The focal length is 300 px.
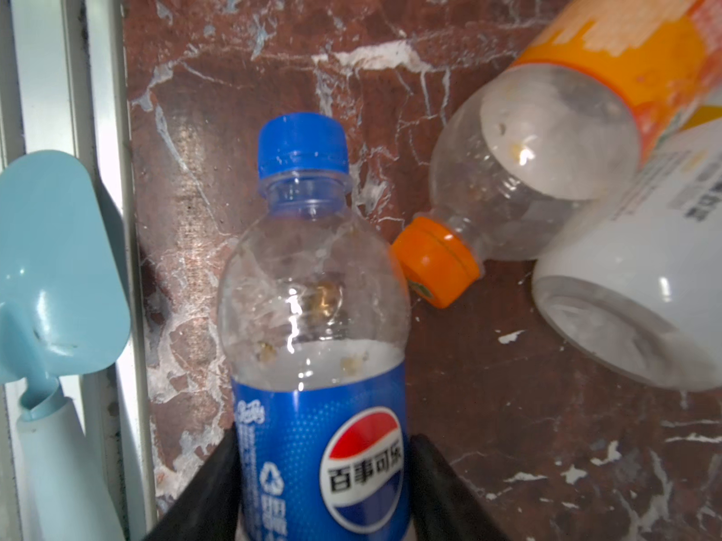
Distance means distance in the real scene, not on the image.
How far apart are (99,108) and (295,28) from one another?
9.2 centimetres

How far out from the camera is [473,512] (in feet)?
0.213

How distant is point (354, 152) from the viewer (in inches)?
5.60

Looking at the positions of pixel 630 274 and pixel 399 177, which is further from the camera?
pixel 399 177

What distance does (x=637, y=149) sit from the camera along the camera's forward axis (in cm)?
10.4

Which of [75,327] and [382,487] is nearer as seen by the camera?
[382,487]

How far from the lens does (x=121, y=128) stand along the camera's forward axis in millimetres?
121

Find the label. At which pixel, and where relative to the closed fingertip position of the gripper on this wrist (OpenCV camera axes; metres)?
(322, 459), offset (0.005, -0.012, -0.026)

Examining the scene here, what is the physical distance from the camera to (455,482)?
73 mm

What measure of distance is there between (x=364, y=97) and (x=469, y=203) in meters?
0.072

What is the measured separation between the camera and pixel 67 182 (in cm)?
11.2

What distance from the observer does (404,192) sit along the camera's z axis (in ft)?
0.487

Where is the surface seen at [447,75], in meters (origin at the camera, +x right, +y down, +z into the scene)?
(0.039, -0.084, 0.148)

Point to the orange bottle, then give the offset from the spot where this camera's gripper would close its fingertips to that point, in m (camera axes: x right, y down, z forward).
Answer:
[557,140], offset (0.070, -0.087, 0.005)

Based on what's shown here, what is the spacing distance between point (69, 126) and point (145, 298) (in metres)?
0.076

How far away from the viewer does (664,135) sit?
0.354 ft

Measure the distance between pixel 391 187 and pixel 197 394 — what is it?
13.0 cm

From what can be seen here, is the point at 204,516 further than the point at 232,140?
No

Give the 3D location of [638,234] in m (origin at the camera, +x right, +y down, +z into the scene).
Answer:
(0.087, -0.011, 0.110)
